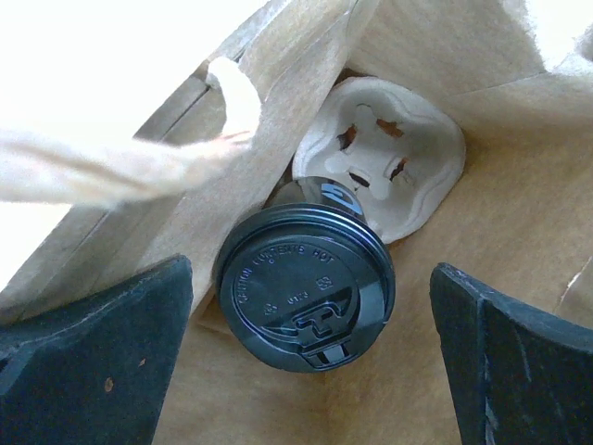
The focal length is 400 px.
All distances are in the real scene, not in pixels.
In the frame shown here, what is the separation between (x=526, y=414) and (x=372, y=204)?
0.635ft

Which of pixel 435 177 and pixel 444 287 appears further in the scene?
pixel 435 177

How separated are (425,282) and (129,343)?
0.551 feet

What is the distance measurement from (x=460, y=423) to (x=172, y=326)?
0.308 feet

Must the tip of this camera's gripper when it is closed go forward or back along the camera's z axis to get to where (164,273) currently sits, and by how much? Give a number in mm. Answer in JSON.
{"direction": "back", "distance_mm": 20}

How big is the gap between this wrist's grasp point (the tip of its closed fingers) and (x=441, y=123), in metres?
0.139

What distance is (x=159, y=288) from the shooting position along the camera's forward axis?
125mm

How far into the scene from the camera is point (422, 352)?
0.203 metres

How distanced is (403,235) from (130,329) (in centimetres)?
18.7

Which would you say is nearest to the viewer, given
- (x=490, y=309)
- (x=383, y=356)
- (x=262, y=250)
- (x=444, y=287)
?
(x=490, y=309)

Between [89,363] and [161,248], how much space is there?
51 mm

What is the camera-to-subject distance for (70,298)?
0.104 meters

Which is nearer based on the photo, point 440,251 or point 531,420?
point 531,420

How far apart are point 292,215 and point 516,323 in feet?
0.309

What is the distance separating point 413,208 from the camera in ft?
0.826

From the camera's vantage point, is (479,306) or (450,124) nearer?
(479,306)

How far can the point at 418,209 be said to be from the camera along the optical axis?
25.1 centimetres

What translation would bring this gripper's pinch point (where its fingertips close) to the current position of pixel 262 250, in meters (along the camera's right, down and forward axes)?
(-0.018, -0.006, 0.009)

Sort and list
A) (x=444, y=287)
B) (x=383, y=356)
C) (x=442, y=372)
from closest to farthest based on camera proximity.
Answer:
(x=444, y=287) < (x=442, y=372) < (x=383, y=356)

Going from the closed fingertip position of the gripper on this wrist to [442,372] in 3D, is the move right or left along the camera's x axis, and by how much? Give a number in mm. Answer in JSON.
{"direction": "right", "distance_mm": 66}

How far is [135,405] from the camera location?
0.110 m

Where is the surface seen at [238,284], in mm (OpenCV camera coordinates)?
(-23, 25, 166)

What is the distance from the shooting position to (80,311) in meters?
0.098

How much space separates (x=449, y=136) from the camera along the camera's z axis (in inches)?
9.26

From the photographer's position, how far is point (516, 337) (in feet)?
0.255

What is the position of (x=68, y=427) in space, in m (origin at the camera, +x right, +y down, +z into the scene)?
(-0.046, 0.041, 0.083)

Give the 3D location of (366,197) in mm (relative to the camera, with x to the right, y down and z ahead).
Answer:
(47, -16, 261)
